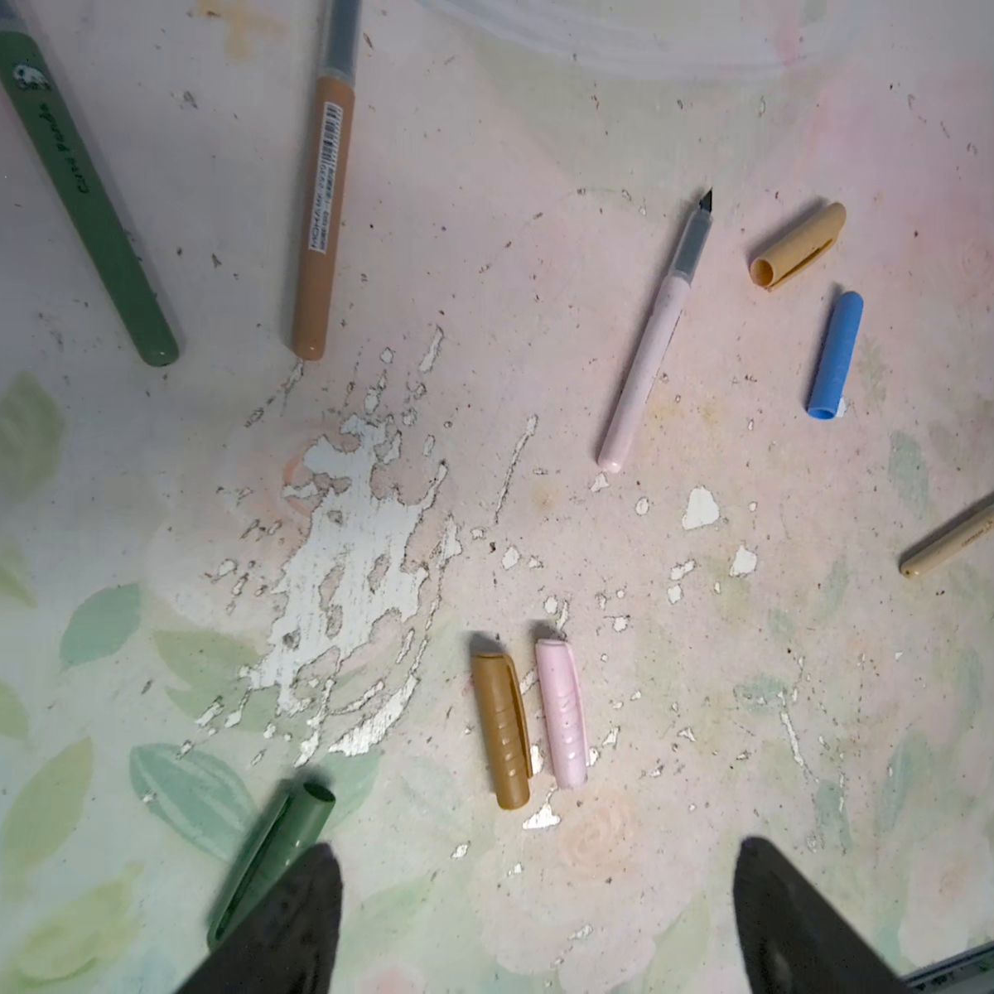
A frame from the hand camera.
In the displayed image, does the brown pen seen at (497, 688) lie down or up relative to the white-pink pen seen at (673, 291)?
down
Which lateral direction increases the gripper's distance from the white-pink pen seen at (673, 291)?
left
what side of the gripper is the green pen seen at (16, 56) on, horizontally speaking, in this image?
left
